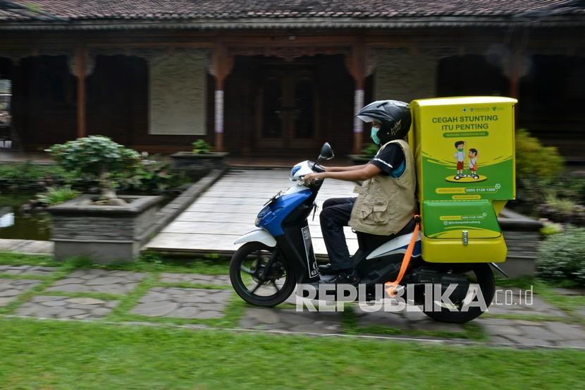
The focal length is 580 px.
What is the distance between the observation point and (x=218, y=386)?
11.0 ft

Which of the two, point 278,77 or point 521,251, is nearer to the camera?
point 521,251

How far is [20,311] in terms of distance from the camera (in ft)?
15.5

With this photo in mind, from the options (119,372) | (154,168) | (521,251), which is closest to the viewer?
(119,372)

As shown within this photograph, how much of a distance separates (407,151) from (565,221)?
17.1 ft

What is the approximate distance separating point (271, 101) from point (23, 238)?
859 cm

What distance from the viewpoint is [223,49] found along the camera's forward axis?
1293 centimetres

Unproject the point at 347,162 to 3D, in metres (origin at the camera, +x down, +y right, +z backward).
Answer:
(-0.77, 1.31, -13.74)

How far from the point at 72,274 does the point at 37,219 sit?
3685mm

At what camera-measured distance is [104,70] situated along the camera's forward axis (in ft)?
51.5

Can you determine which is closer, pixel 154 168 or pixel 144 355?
pixel 144 355

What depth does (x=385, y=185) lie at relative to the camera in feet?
14.2

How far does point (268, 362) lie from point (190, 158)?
8451 mm

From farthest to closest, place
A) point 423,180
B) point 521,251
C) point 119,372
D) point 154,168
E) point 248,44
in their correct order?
1. point 248,44
2. point 154,168
3. point 521,251
4. point 423,180
5. point 119,372

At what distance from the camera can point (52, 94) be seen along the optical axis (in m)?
15.8

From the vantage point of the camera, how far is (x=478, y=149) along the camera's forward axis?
4191 millimetres

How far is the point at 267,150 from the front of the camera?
50.0ft

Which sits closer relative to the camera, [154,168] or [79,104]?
[154,168]

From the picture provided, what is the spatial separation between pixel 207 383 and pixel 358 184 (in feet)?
16.9

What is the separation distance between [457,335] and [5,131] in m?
15.5

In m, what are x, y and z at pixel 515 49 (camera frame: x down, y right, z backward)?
(-3.13, 4.79, -12.44)

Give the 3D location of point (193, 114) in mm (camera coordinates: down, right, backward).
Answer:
(-2133, -2629, -15375)

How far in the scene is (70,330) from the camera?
13.8ft
